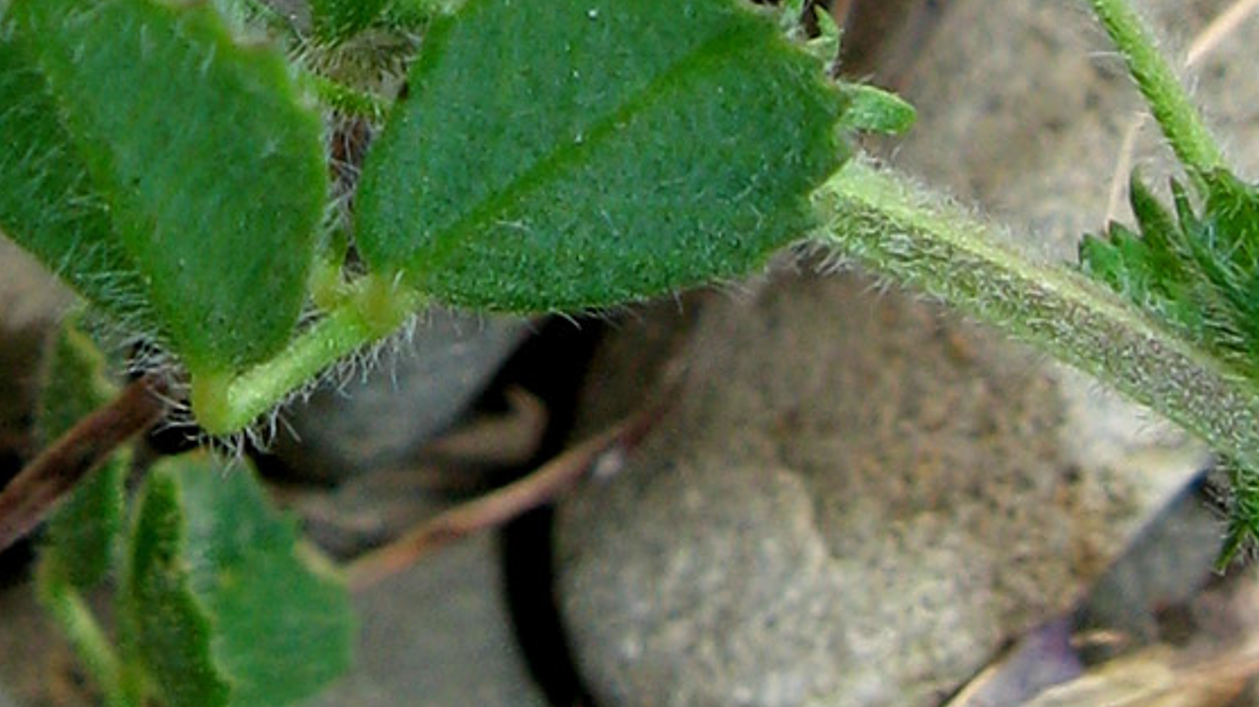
Q1. Say the depth of the green leaf at (595,134). No need to be exact.
A1. 9 cm.

Q2. From the camera, how far is point (161,86)? No need to be exact.
A2. 8 cm.

Q3. Determine whether point (1034,491) is positioned at a distance of less than 6 cm from the camera. Reply YES or NO.
A3. NO.

Q4. Estimate how far from the lens point (202,71) is. No need to be exact.
A4. 8 cm.

Q5. What's the distance from my viewpoint to point (862,382)? No need to be exact.
A5. 12 cm.

Q6. I need the actual distance from point (1034,491) to the green leaf at (595,134), not the on-screen one. No need to be exact.
A6. 3 cm.

